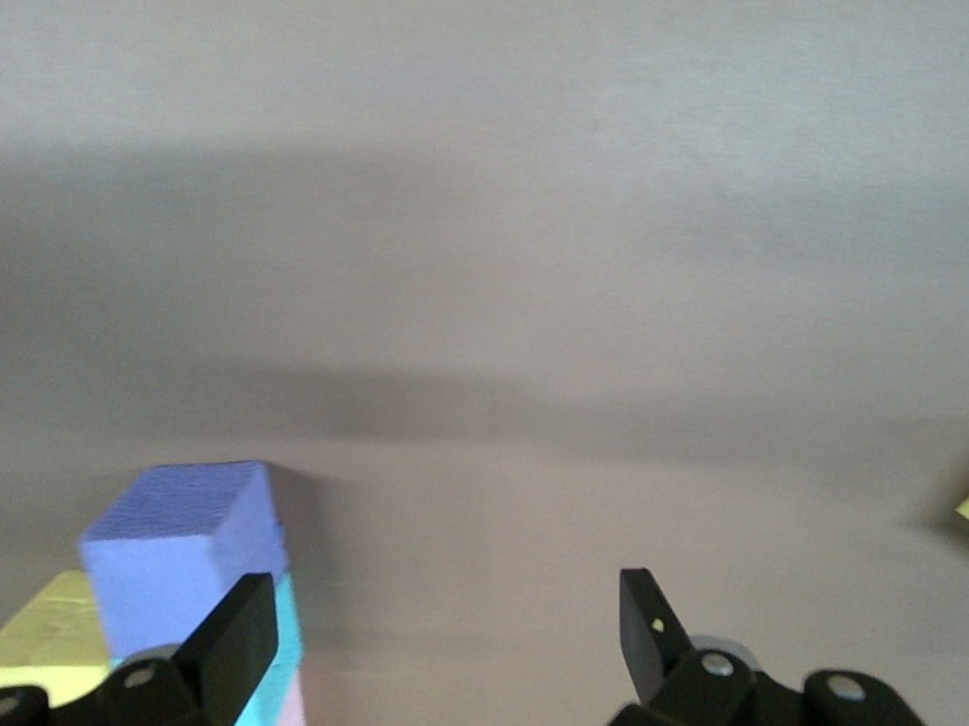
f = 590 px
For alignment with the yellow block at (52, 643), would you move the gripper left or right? left
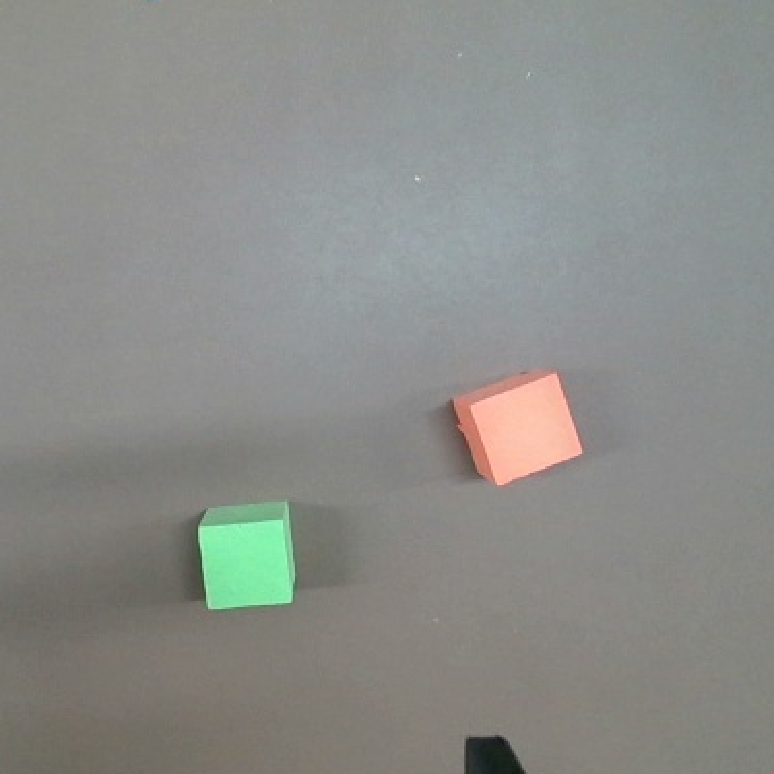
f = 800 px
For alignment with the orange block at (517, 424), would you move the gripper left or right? right
